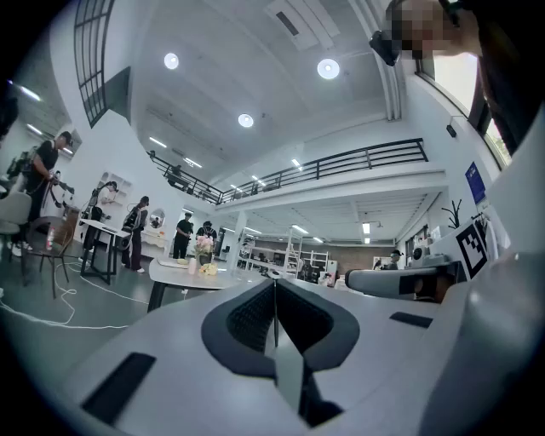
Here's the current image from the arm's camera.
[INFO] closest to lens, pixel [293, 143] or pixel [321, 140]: Pixel [321, 140]
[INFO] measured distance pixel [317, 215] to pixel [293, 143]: 2.64 m
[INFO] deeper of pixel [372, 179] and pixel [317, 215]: Pixel [317, 215]
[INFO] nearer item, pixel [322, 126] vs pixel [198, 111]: Pixel [322, 126]
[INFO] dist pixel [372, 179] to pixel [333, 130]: 2.26 m
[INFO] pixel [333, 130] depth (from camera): 3.20 m
